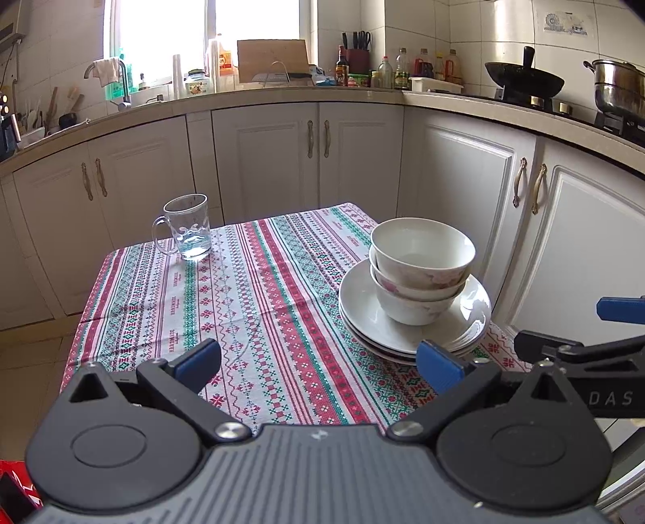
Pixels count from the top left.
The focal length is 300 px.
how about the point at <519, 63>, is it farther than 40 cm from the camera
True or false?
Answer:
True.
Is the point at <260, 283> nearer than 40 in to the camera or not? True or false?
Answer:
True.
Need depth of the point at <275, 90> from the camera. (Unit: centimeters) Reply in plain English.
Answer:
Seen from the camera, the point at <275, 90> lies at a depth of 86.1 cm.
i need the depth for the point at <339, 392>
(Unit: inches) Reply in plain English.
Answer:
Relative to the camera, the point at <339, 392> sits at a depth of 11.1 in.
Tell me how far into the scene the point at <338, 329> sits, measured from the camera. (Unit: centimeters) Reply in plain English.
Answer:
The range from the camera to the point at <338, 329> is 35.7 cm.
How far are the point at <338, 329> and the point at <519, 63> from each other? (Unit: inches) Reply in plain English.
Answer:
In the real scene, the point at <338, 329> and the point at <519, 63> are separated by 56.1 in, point to point.
